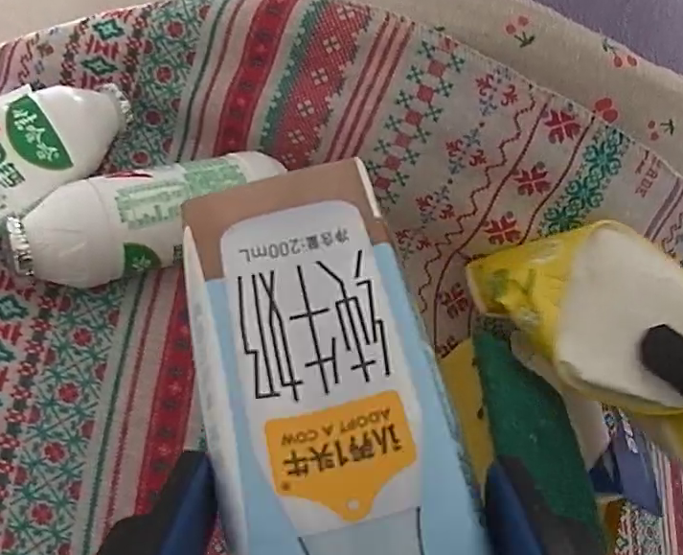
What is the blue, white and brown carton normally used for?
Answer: Holding milk to drink
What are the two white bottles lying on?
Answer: The two white bottles are lying on a patterned red and green cloth.
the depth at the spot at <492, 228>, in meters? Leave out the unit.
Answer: 0.252
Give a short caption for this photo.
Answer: Drinks and packages on patterned cloth
